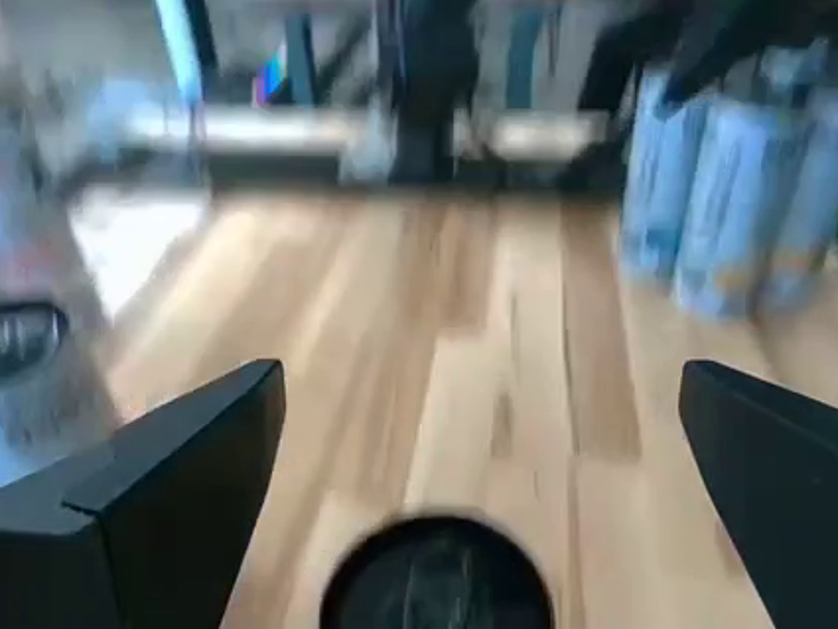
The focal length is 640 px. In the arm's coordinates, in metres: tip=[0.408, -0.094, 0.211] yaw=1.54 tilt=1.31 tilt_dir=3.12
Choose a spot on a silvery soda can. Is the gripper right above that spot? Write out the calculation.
Silvery soda can: pixel (10, 395)
Where the gripper would land: below the picture
Offset right in the picture ≈ -0.159 m
Offset up in the picture ≈ 0.078 m
Picture right, in the arm's axes = (cos(yaw), sin(yaw)) = (cos(1.54), sin(1.54)) = (0.031, 1.000)
Picture up, in the arm's axes = (-sin(yaw), cos(yaw)) = (-1.000, 0.031)
Move = offset right × picture right + offset up × picture up = -0.159 × (0.031, 1.000) + 0.078 × (-1.000, 0.031) = (-0.083, -0.157) m
Target = tip + move = (0.408, -0.094) + (-0.083, -0.157) = (0.325, -0.251) m
Length of the move = √((-0.083)² + (-0.157)²) = 0.178 m
Lined up (within 0.02 m)? 0.178 ≥ 0.02, so no
